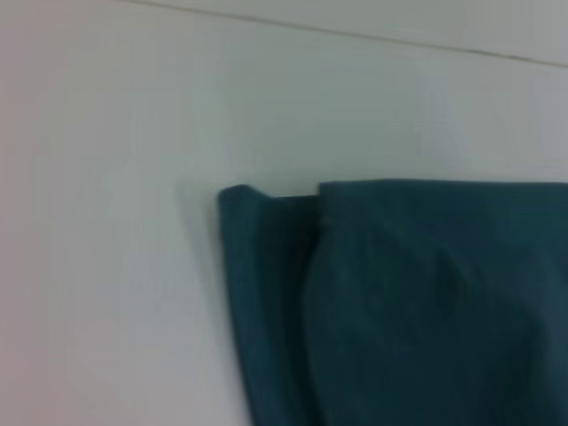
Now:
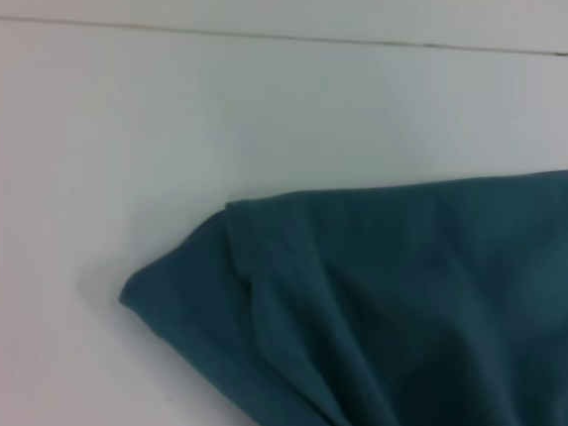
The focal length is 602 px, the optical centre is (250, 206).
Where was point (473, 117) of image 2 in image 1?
[552, 128]
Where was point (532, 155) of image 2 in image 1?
out of view
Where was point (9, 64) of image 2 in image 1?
[135, 44]
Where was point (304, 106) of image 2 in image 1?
[396, 104]
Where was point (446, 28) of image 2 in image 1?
[528, 42]
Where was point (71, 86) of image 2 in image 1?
[189, 68]
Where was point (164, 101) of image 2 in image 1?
[269, 89]
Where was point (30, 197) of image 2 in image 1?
[154, 165]
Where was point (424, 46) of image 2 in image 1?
[507, 57]
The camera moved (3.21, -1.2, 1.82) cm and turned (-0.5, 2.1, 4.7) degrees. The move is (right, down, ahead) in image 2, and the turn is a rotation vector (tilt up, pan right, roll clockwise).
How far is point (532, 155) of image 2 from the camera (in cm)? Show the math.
Same point in image 1: out of view, so can't triangulate
Depth by eye ≈ 32.9 cm
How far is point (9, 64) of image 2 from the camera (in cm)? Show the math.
Same point in image 1: (135, 44)
Lens distortion: small
Without the rotation = (135, 44) rotated by (0.5, -2.1, -4.7) degrees = (98, 48)
Shift in x = 98 − 9 = 89 px
Pixels from centre = 98 − 250 = -152 px
Depth = (focal length × move right − pixels from centre × move ahead) ÷ shift = (602 × 3.21 − (-152) × 1.82) ÷ 89 = (1932.42 − (-276.64)) ÷ 89 = 2209.06 ÷ 89 = 24.8 cm
